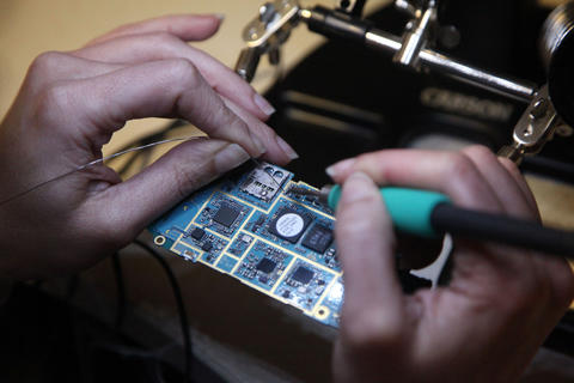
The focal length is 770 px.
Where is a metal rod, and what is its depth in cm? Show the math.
Pixel: (426, 56)
Opposite edges: (299, 11), (533, 95)
Size in pixels = sqrt((533 - 299)^2 + (95 - 11)^2) = 249 px
Real size: about 11.9 cm
Distance from the camera = focal length * real size / size in pixels = 770 * 11.9 / 249 = 36.8 cm
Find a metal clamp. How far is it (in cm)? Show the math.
Pixel: (532, 128)
Opposite edges: (513, 160), (547, 85)
Size in pixels = sqrt((547 - 513)^2 + (160 - 85)^2) = 82 px
Real size: about 3.7 cm
Distance from the camera = focal length * real size / size in pixels = 770 * 3.7 / 82 = 34.7 cm
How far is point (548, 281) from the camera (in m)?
0.292
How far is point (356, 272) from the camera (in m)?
0.280
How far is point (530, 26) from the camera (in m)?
0.440
